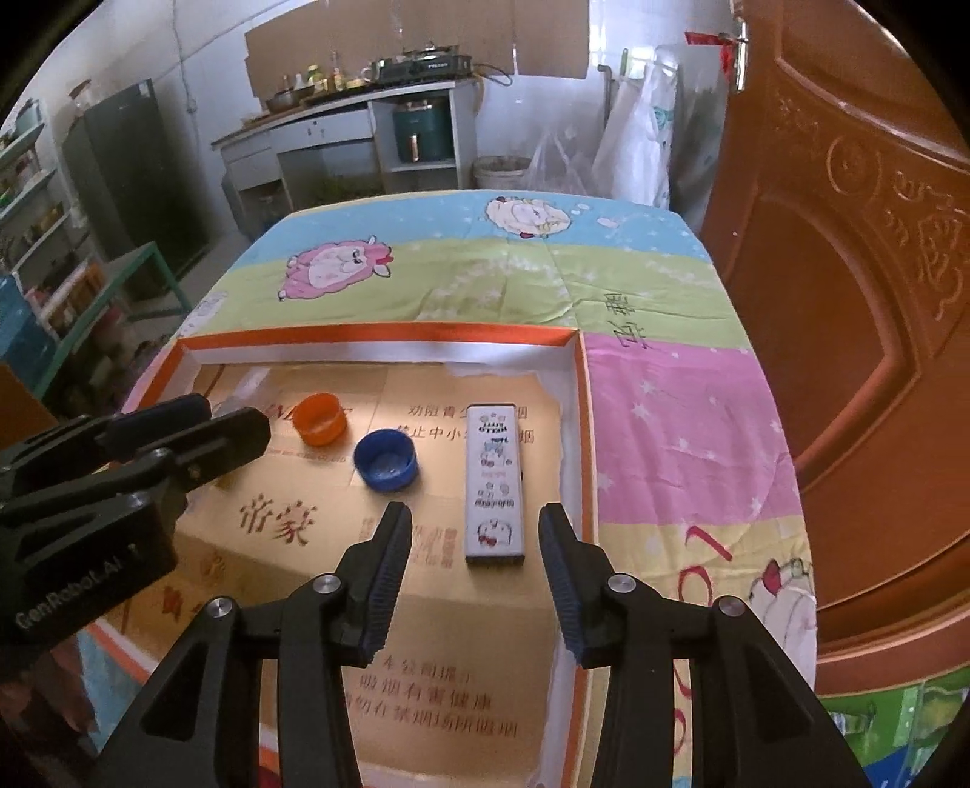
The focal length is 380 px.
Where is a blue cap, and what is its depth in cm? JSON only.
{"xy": [385, 458], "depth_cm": 17.9}
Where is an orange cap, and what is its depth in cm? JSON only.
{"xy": [318, 417], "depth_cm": 20.0}
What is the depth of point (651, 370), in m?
0.217
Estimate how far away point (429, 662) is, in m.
0.130
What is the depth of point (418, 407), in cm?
20.5
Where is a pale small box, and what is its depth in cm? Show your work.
Location: (493, 469)
Endpoints: (466, 483), (521, 483)
Size in the image = 521 − 466 = 55 px
Real size ≈ 2.4 cm
Distance = focal length × real size ÷ size in the image = 380 × 2.4 ÷ 55 = 16.6 cm
